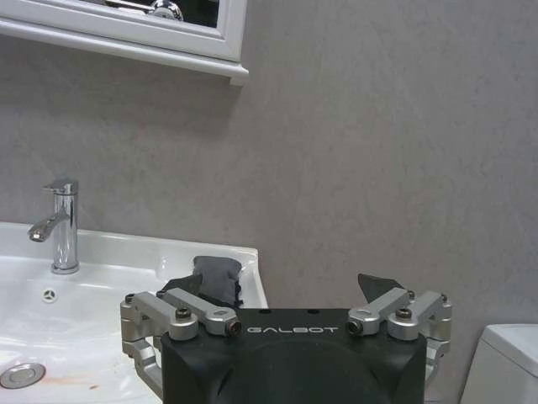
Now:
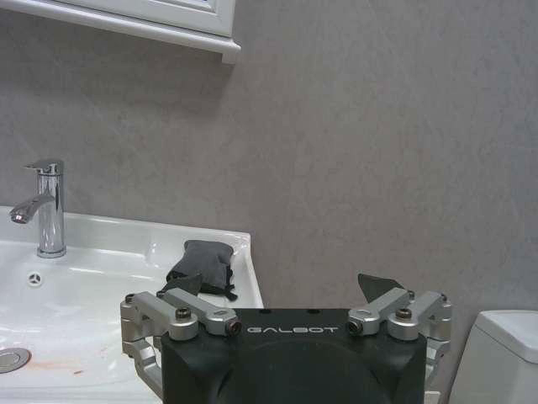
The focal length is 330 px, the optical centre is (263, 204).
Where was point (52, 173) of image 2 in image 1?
[67, 193]
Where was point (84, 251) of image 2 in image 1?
[96, 267]
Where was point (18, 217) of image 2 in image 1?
[36, 236]
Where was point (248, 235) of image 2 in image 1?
[255, 250]
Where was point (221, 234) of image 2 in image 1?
[229, 250]
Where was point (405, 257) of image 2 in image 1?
[410, 271]
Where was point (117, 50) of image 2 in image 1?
[130, 74]
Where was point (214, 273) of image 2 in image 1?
[223, 289]
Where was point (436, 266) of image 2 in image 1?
[442, 280]
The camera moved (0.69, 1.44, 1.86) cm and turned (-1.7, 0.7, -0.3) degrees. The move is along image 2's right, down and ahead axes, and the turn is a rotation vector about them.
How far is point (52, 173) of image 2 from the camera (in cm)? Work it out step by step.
Same point in image 1: (67, 193)
Lens distortion: small
With the camera's turn undone = (67, 193) rotated by (1.7, -0.7, 0.3) degrees = (61, 182)
Parallax in x = 61 - 52 = 9 px, too small to triangulate
Depth by eye ≈ 59.8 cm
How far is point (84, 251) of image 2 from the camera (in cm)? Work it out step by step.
Same point in image 1: (96, 267)
Lens distortion: small
With the camera's turn undone = (96, 267) rotated by (1.7, -0.7, 0.3) degrees = (91, 256)
Parallax in x = 91 - 84 = 7 px, too small to triangulate
Depth by eye ≈ 68.6 cm
